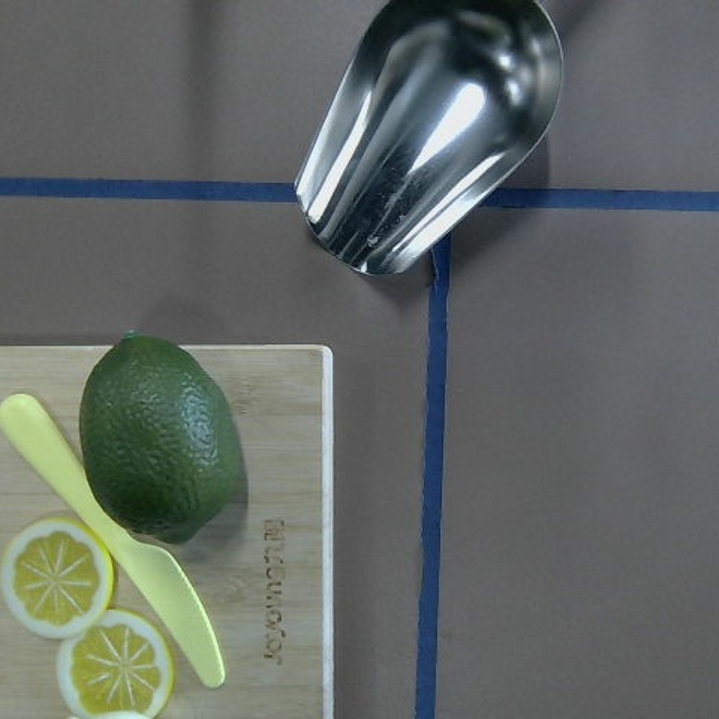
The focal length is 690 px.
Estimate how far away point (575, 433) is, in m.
0.35
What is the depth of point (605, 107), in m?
0.36
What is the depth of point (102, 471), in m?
0.29
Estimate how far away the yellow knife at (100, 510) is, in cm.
34.0
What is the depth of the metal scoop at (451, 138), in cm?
33.3
